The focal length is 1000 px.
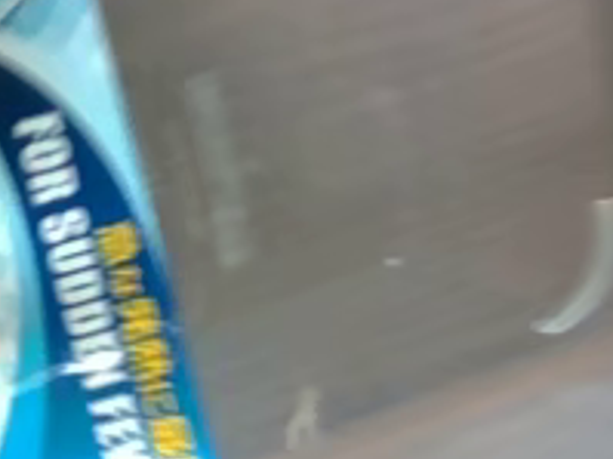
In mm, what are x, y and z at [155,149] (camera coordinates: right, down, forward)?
(-27, -14, 179)

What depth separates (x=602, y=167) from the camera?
22.9 centimetres

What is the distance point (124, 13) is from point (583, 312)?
0.118 meters

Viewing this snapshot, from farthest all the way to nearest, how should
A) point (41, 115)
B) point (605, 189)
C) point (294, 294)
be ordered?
point (605, 189) > point (294, 294) > point (41, 115)

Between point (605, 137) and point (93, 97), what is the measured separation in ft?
0.427

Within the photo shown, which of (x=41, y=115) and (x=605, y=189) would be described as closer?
(x=41, y=115)

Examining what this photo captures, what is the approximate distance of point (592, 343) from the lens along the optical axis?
0.230 meters

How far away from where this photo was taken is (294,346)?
19.5cm

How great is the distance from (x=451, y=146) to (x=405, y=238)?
0.83 inches

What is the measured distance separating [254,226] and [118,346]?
0.180 feet

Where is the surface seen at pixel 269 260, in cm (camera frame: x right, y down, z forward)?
(-0.8, 0.6, 19.2)

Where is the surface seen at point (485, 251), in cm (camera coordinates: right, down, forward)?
(3.4, 0.4, 21.5)

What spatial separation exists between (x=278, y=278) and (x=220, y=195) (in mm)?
20

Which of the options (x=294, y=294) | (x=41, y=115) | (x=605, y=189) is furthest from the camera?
(x=605, y=189)

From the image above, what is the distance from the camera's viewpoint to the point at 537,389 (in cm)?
22.3

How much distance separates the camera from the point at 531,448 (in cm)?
22.3

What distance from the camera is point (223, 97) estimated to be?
0.605 feet

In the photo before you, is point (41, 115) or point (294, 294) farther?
point (294, 294)

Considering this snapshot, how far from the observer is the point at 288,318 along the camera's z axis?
19.5cm

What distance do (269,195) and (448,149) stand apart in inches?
1.60

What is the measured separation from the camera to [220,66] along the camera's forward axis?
0.184 meters

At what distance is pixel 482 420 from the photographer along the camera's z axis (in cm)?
21.7
